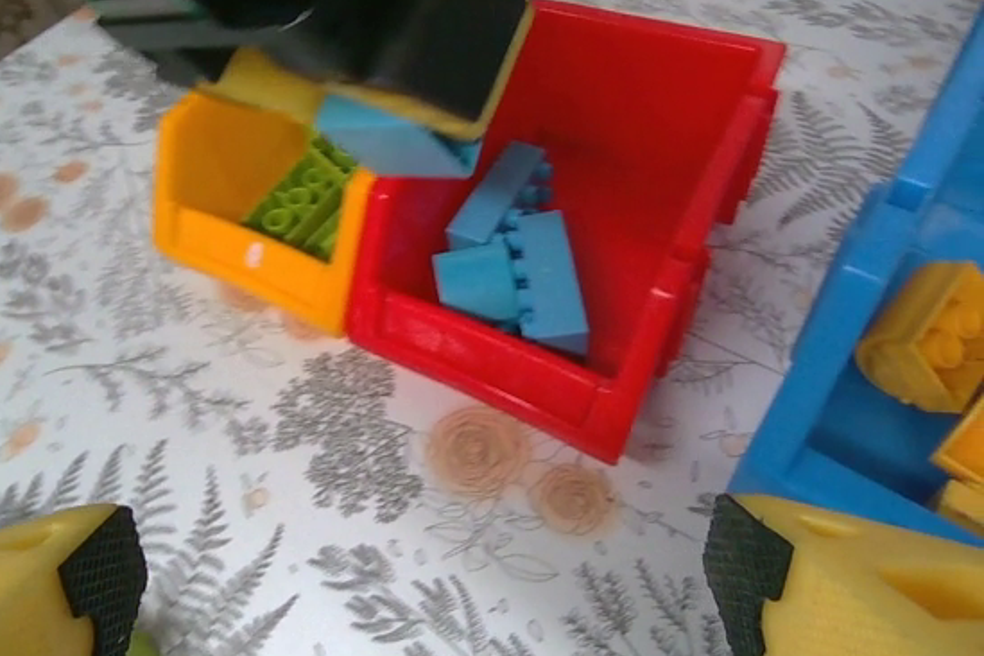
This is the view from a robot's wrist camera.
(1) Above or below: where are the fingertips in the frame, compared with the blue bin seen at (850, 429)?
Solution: Below
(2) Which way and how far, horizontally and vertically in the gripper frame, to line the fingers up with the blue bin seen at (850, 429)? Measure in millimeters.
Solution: Right by 161 millimeters; down by 91 millimeters
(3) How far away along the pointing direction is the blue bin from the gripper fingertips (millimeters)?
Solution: 136 millimeters
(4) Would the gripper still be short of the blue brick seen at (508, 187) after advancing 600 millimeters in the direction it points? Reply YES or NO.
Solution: NO
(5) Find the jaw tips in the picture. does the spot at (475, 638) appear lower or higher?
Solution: Lower
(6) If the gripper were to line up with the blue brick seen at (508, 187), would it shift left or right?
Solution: Right
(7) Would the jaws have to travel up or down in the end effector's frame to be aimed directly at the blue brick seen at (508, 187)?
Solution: Down
